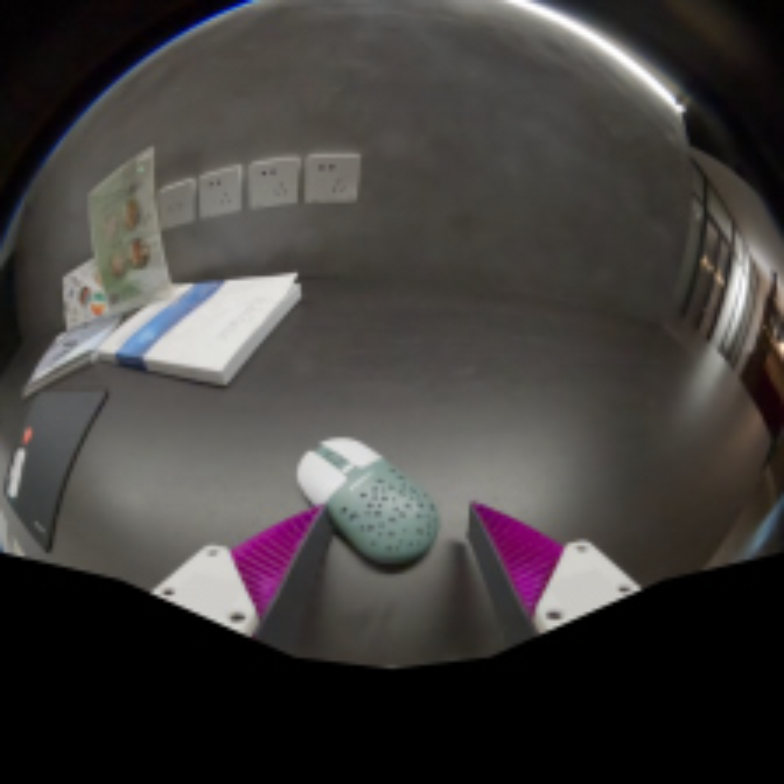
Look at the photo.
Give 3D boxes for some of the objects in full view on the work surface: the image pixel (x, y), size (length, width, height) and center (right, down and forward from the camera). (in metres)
- green and white computer mouse: [379, 512], [0.100, 0.051, 0.039], [-0.018, 0.072, 0.188] m

